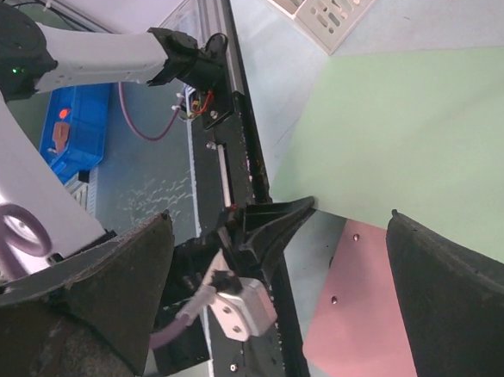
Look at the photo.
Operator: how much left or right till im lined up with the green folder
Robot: Right: 17 centimeters.
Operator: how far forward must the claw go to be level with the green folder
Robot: Roughly 20 centimeters.
